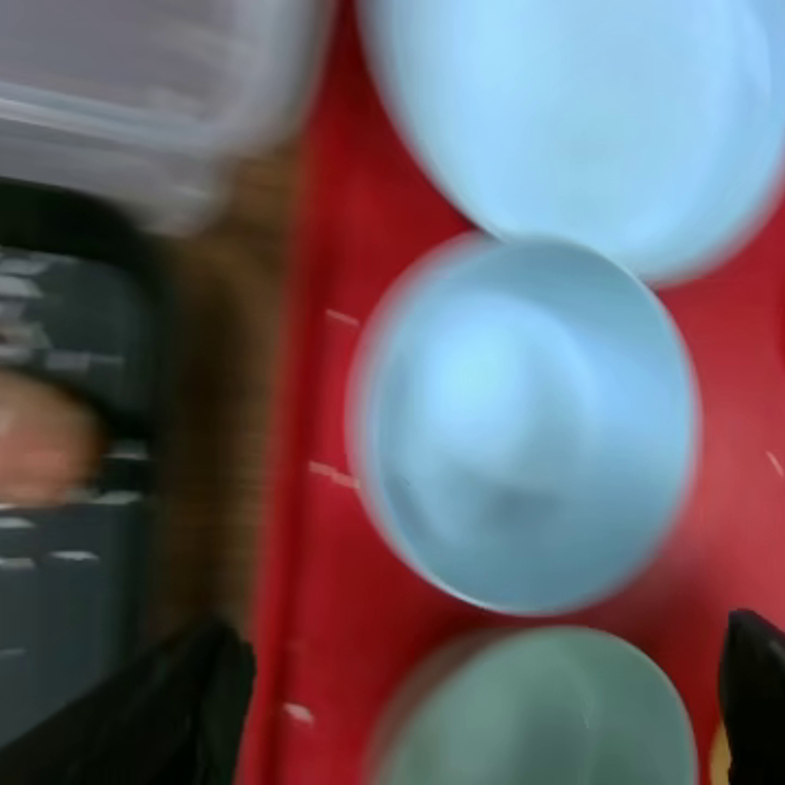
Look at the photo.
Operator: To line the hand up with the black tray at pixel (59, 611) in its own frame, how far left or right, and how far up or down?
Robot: left 12.7 centimetres; down 7.9 centimetres
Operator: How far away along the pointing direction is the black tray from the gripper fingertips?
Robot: 8.9 centimetres
